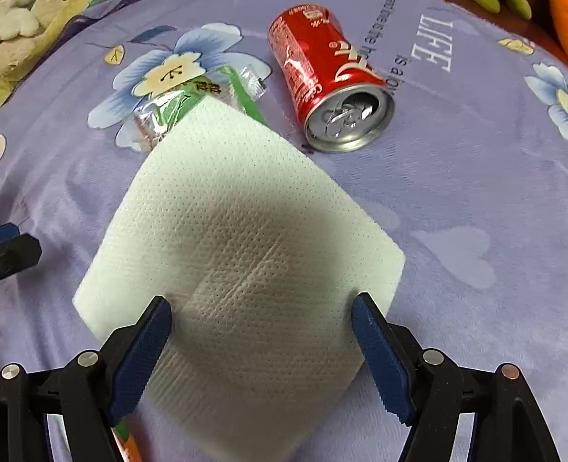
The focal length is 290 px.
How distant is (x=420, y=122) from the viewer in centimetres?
17.9

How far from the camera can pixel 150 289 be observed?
11.9cm

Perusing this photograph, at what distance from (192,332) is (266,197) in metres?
0.07

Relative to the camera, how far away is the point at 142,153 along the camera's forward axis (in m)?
0.19

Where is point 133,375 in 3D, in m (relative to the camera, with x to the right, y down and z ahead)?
(-0.044, 0.043, 0.072)

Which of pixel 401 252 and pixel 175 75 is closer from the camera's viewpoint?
pixel 401 252

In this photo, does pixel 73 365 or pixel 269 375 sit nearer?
pixel 73 365

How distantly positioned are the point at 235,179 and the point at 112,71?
0.25 metres

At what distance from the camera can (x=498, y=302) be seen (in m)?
0.13

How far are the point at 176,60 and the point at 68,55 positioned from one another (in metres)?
0.25

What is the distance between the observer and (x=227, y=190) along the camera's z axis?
12.4 cm

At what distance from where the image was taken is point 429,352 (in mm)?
76

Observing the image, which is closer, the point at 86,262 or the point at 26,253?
the point at 26,253

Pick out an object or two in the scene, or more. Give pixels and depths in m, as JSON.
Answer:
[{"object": "purple flowered blanket", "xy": [504, 213], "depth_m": 0.150}, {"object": "white paper napkin", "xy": [237, 251], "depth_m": 0.120}, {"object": "red soda can", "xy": [327, 83], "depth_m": 0.129}]

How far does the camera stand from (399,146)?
17.3 cm

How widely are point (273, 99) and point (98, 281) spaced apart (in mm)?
162

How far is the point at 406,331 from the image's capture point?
0.09m

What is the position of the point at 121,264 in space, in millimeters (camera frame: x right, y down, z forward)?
(-75, 16, 122)
